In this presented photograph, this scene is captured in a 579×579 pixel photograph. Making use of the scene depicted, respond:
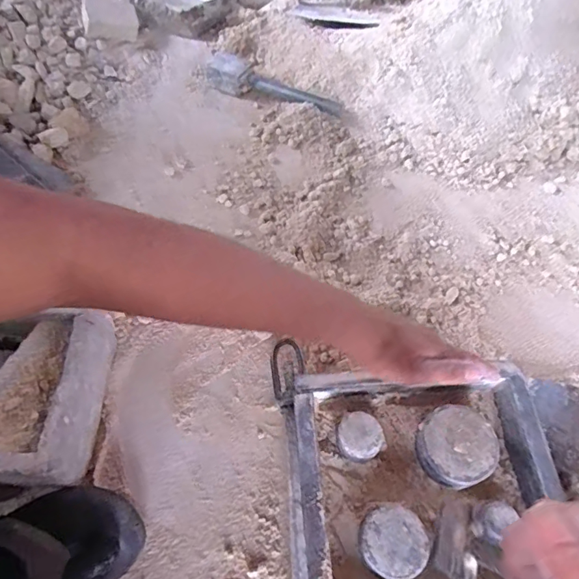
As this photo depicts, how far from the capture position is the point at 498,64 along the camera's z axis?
73.6cm

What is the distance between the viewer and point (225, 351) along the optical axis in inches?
24.54

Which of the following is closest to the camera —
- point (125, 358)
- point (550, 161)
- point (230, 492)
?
point (230, 492)

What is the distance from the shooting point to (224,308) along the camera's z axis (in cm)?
32.2

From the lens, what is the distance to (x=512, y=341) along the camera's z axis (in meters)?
0.643

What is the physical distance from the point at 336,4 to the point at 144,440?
2.753 feet

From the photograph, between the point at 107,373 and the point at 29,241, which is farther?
the point at 107,373

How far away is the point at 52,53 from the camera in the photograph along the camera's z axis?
0.838m

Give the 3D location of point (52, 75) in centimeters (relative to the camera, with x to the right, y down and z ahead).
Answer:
(-41.1, -37.0, 81.3)

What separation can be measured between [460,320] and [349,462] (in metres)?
0.277

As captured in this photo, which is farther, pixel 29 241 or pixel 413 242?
pixel 413 242

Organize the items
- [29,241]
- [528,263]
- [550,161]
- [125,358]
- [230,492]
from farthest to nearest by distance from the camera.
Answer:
[550,161], [528,263], [125,358], [230,492], [29,241]

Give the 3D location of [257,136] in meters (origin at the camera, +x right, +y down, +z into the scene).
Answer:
(-0.054, -0.259, 0.798)

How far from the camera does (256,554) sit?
0.515 metres

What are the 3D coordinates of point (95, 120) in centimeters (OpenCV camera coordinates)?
(-34.0, -29.8, 82.5)

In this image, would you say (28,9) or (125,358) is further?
(28,9)

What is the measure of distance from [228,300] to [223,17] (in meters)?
0.820

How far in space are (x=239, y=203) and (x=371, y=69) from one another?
316 mm

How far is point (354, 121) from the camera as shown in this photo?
79.5cm

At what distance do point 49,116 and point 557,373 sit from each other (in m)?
0.871

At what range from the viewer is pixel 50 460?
462 millimetres

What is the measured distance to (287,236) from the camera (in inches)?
27.11

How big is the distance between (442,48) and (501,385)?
53.7 cm
